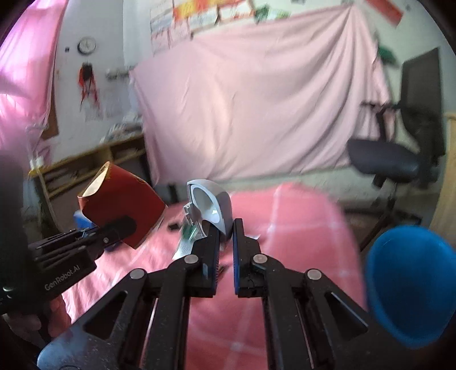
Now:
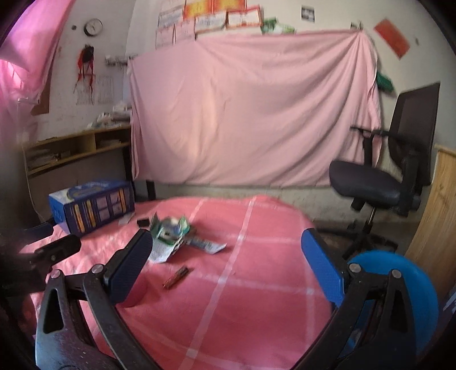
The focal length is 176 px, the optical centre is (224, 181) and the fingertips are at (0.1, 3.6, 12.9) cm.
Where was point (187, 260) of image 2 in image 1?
[224, 256]
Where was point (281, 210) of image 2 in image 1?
[306, 196]
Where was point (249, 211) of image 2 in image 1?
[276, 201]
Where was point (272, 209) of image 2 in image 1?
[298, 197]
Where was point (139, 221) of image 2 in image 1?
[170, 225]
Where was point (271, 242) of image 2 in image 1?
[301, 228]
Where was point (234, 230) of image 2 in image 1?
[265, 221]
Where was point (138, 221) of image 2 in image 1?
[170, 226]
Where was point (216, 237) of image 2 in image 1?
[249, 230]
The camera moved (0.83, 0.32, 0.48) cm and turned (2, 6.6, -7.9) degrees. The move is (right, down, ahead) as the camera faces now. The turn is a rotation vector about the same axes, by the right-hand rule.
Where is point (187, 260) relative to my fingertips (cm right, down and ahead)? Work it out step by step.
In image 1: (224, 256)
Lens distortion: small
Without the rotation = (224, 256) rotated by (-2, -6.6, 7.9) degrees = (192, 262)
Parallax in x = 192 - 187 = 5 px, too small to triangulate
Estimated depth ~ 22.5 cm
Right of the camera ~ -5.3 cm
Down from the camera ~ 11.0 cm
Offset = (right, down, depth) - fingertips = (-5.3, 11.0, 22.5) - (0.1, 3.6, 12.9) = (-5.4, 7.4, 9.6) cm
If I closed now, would that point be between the fingertips? no
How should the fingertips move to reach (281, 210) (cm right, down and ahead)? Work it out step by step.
In image 1: (306, 196)
Lens distortion: small
Without the rotation = (306, 196) rotated by (-2, -6.6, 7.9) degrees = (280, 211)
Parallax in x = 280 - 281 = -1 px, too small to triangulate
Estimated depth ~ 34.1 cm
Right of the camera ~ 11.5 cm
Down from the camera ~ 5.8 cm
Offset = (right, down, depth) - fingertips = (11.5, 5.8, 34.1) - (0.1, 3.6, 12.9) = (11.4, 2.2, 21.2) cm
If I closed now, would that point be between the fingertips? no
